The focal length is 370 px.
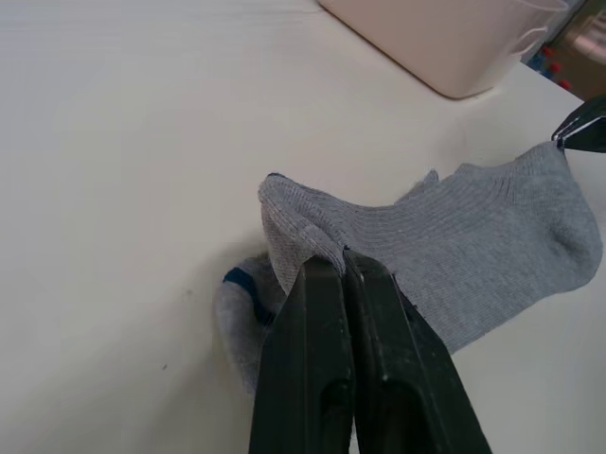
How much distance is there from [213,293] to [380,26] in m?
0.340

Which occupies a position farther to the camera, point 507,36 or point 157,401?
point 507,36

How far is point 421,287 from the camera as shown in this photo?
0.126 metres

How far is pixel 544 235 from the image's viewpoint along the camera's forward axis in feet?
0.568

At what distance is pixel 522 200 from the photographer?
0.177 m

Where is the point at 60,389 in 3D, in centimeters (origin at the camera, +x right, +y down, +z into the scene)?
(-7.3, 5.1, 11.6)

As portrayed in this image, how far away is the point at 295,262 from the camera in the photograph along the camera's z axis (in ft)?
0.314

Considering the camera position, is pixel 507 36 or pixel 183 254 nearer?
pixel 183 254

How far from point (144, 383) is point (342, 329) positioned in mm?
90

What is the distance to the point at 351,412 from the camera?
5.8 cm

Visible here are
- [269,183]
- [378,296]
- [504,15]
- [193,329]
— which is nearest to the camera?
[378,296]

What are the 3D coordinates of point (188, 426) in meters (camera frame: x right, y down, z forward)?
(-0.035, 0.064, 0.119)

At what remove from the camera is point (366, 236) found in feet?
0.453

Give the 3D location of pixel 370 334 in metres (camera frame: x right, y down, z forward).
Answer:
(0.012, 0.018, 0.063)

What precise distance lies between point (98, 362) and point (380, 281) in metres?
0.101

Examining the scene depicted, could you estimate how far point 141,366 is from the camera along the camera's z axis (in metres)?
0.126

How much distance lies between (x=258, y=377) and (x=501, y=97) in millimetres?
470

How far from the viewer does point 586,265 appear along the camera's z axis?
0.577 ft

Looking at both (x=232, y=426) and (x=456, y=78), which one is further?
(x=456, y=78)

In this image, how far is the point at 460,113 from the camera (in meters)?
0.358

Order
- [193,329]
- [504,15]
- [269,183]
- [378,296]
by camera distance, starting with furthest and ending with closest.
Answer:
[504,15] → [193,329] → [269,183] → [378,296]

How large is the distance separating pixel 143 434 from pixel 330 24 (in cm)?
40.8
